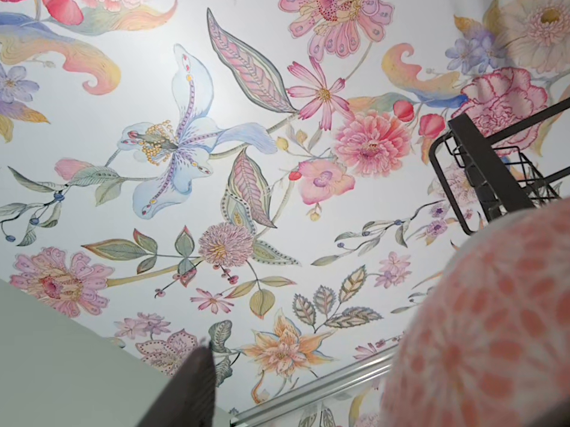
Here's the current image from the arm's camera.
(1) I need to know which of the surface at x=367, y=238 and the surface at x=260, y=417 is farther from the camera.
Solution: surface at x=260, y=417
(2) If you measured straight from the surface at x=118, y=173 to the surface at x=163, y=399 with a ruler, what would you get? I need it in metres. Roughly is fine. Number only.
Solution: 0.54
(3) Which is closest to the camera between the surface at x=163, y=399 and the surface at x=407, y=166?
Solution: surface at x=163, y=399
(4) Does the surface at x=118, y=173 lie farther from the camera than the surface at x=342, y=421? (Y/N)
Solution: N
(5) How far is the surface at x=367, y=238 from the surface at x=407, y=166? I need it in metres. Roughly is fine. Number only.
Solution: 0.15
(6) Compute the depth of the surface at x=51, y=260 in camera coordinates. I need it in metres. Roughly is fine. Number only.
Solution: 0.67
(7) distance from the surface at x=342, y=421 to the surface at x=260, y=417? I need it in metres. Roughly is fine. Number only.
Solution: 0.20
